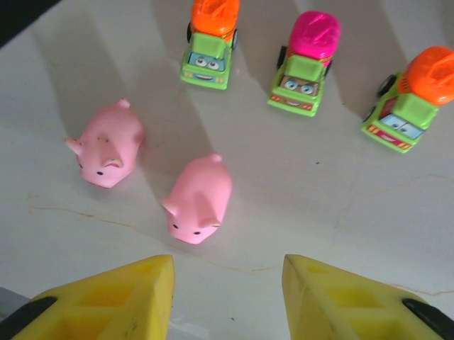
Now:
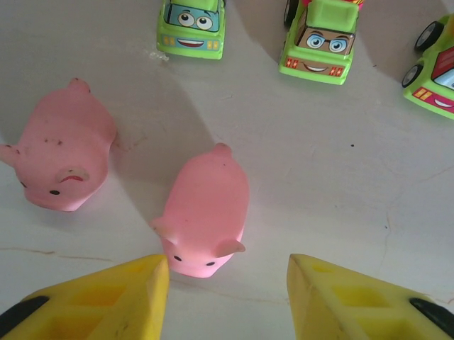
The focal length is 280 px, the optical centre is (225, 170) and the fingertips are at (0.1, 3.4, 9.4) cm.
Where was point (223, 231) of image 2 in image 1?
[208, 211]
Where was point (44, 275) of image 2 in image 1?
[85, 231]
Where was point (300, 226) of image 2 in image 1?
[269, 218]
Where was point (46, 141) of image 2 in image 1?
[98, 138]
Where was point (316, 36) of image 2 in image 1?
[292, 81]
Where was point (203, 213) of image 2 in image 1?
[196, 198]
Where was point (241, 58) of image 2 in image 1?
[241, 89]
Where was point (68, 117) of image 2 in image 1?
[114, 124]
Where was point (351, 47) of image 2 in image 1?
[318, 91]
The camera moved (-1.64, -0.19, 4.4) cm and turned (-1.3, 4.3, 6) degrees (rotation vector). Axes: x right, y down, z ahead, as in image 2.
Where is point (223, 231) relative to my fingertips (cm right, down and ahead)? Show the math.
Match in image 1: (208, 211)
Lens distortion: small
Without the rotation = (208, 211) rotated by (1.3, -4.3, -6) degrees = (191, 207)
Shift in x = 191 - 223 = -32 px
Pixels from centre = 191 - 225 = -34 px
Depth = (focal length * move right - pixels from centre * move ahead) / shift = (280 * (-1.64) - (-34) * 4.4) / (-32) = (-459.2 - (-149.6)) / (-32) = -309.6 / (-32) = 9.7 cm
Right of the camera = (x - centre x) * depth / focal length = (223 - 225) * 9.7 / 280 = -0.1 cm
Down from the camera = (y - centre y) * depth / focal length = (231 - 170) * 9.7 / 280 = 2.1 cm
Offset = (right, down, depth) - fingertips = (-0.1, 2.1, 9.7) - (0.1, 3.4, 9.4) = (-0.2, -1.3, 0.3) cm
If I closed now, would that point be between the fingertips? maybe
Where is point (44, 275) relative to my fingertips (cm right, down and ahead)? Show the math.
Match in image 1: (85, 231)
Lens distortion: small
Without the rotation = (85, 231) rotated by (1.3, -4.3, -6) degrees = (66, 243)
Shift in y = 243 - 275 = -32 px
Pixels from centre = 243 - 170 = 73 px
Depth = (focal length * move down - pixels from centre * move ahead) / shift = (280 * (-0.19) - 73 * 4.4) / (-32) = (-53.2 - 321.2) / (-32) = -374.4 / (-32) = 11.7 cm
Right of the camera ≈ -7.7 cm
Down from the camera ≈ 4.5 cm
Offset = (right, down, depth) - fingertips = (-7.7, 4.5, 11.7) - (0.1, 3.4, 9.4) = (-7.8, 1.1, 2.3) cm
If I closed now, would that point be between the fingertips? no
